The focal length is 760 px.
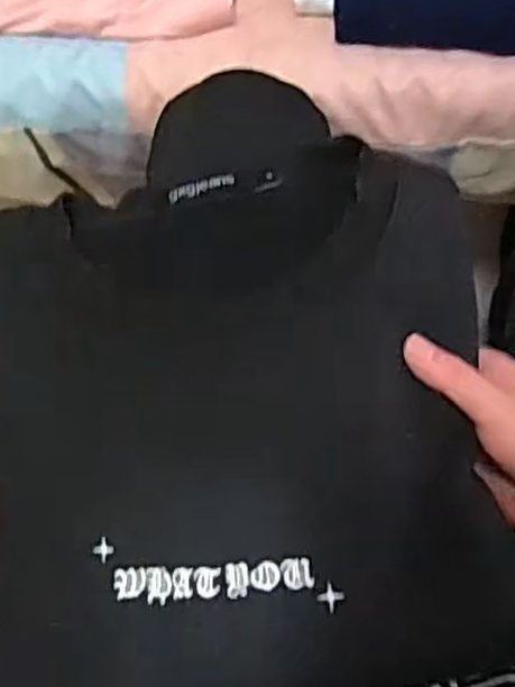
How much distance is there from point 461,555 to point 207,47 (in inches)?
14.68

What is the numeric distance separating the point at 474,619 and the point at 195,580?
0.438ft

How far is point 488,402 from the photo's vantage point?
1.235ft

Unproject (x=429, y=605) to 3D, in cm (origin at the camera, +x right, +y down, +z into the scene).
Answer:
(8.0, 12.2, 36.3)

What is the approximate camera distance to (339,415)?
37.6cm

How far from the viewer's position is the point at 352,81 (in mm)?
515

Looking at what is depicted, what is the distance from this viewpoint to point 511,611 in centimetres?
36.2

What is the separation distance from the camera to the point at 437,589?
365 mm

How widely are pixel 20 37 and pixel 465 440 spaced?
0.42 meters

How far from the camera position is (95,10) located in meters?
0.54

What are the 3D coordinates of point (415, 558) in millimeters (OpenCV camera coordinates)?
(75, 101, 369)

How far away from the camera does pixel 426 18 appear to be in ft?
1.67

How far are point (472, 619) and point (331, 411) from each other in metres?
0.12

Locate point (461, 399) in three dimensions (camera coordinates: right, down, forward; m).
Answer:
(0.100, 0.027, 0.377)

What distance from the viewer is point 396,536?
36.9 cm

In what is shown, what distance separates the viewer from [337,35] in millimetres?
521

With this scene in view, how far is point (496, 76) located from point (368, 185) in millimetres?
202
